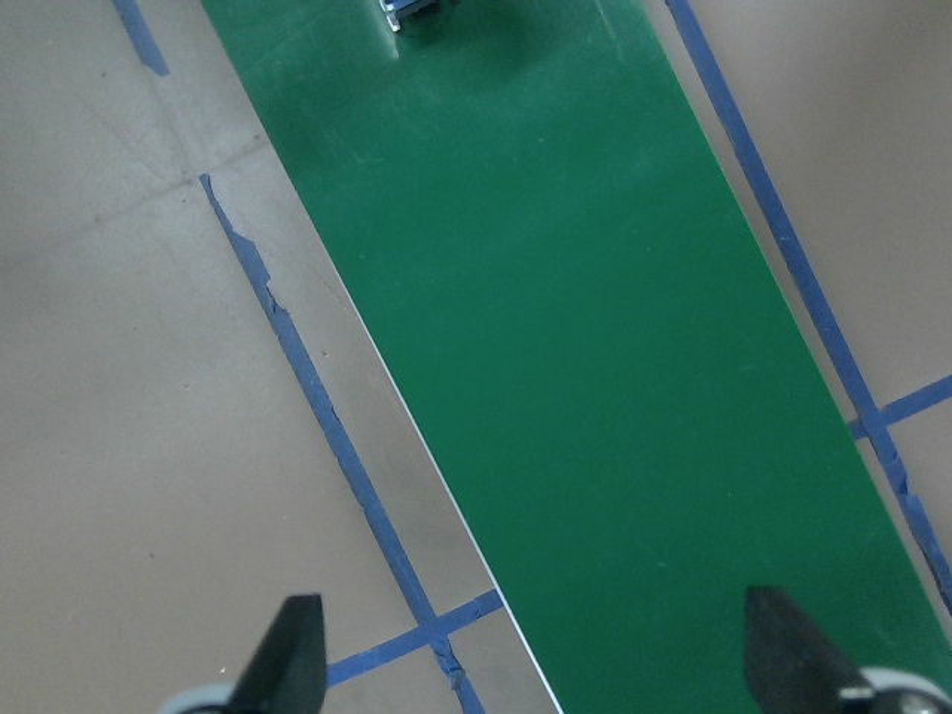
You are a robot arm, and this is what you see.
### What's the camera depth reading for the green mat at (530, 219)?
0.27 meters

